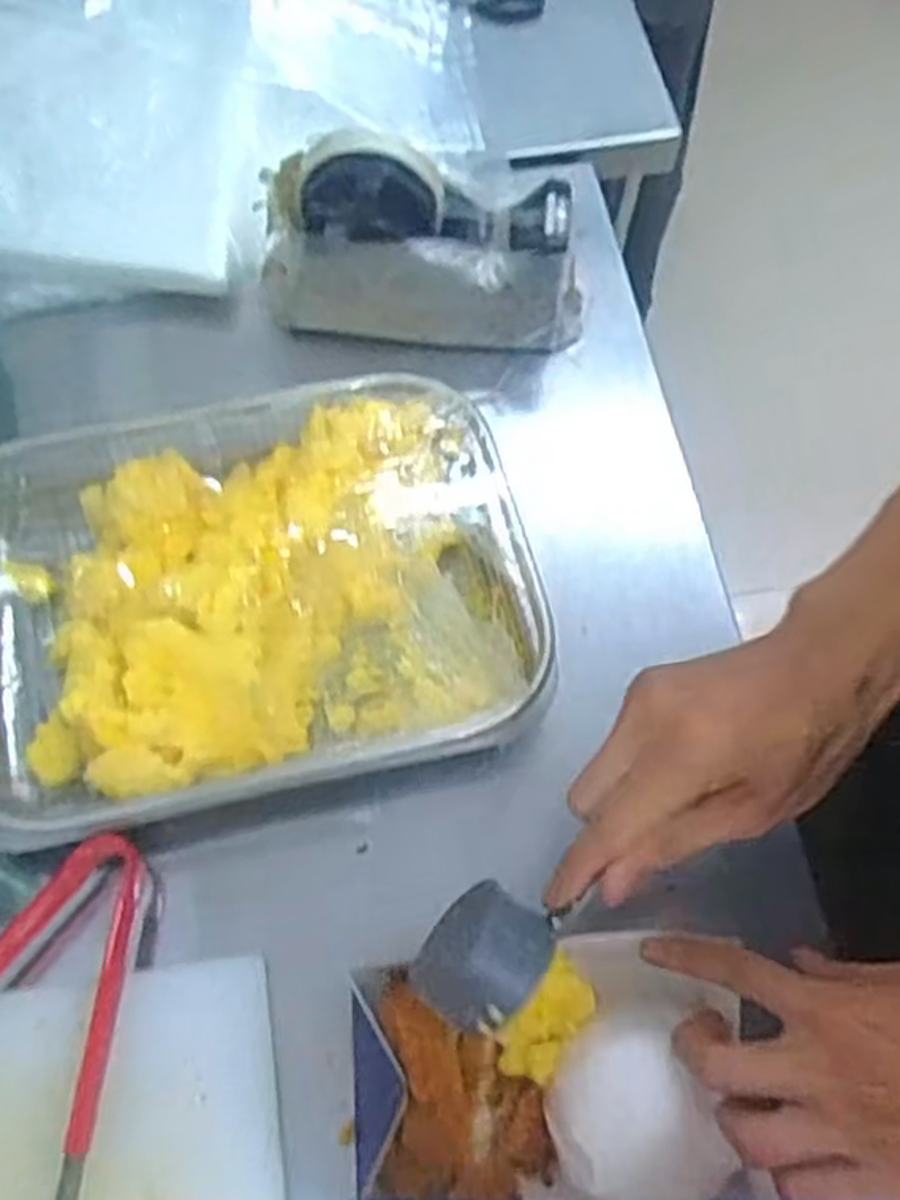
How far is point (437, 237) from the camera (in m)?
0.55
